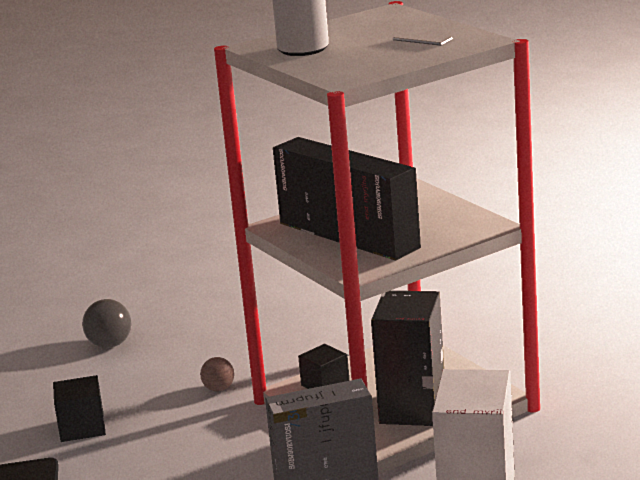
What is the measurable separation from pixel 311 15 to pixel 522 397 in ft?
1.603

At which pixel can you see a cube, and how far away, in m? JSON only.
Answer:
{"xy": [323, 367], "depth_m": 1.783}

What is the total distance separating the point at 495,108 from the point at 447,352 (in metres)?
0.909

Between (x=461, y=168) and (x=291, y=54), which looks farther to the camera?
(x=461, y=168)

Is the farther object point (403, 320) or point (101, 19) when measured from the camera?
point (101, 19)

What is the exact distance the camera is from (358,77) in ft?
5.024

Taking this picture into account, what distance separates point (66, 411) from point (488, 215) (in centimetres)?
51.3

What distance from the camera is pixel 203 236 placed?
2.290 m

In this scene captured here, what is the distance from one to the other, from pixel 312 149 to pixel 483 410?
37.7 cm

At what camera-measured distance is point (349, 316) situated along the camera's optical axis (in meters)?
1.577

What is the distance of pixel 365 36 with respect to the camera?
5.435 ft

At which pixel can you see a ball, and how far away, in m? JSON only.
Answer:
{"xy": [217, 374], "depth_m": 1.838}

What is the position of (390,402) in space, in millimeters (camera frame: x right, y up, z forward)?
(76, -175, 1715)

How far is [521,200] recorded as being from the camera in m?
1.658

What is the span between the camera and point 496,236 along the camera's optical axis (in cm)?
166.2

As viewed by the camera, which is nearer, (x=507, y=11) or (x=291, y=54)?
(x=291, y=54)

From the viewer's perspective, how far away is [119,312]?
1963 millimetres

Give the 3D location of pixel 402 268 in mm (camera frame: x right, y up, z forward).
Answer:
(83, -29, 1608)

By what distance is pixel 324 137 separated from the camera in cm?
263.2
